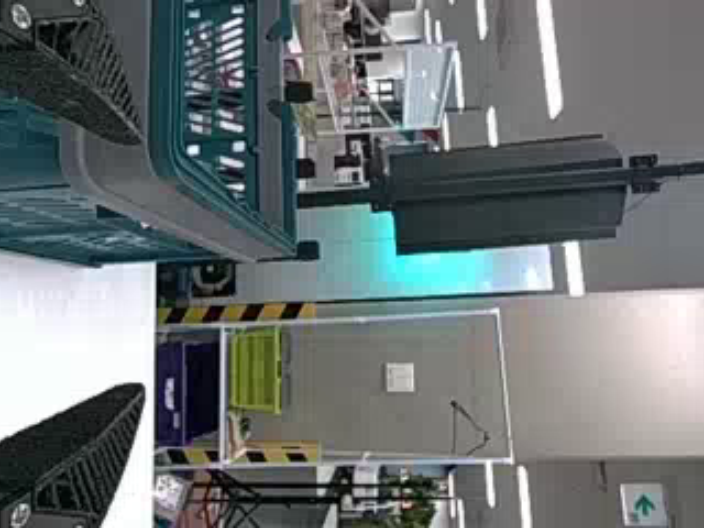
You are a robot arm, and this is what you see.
**At what distance from the camera does the crate near (113, 181) appear?**
23 cm.

**Estimate the distance from the camera to the point at (685, 243).**
257 cm.

**Out of the point at (689, 84) and the point at (694, 339), which one is the farther away?**
The point at (689, 84).

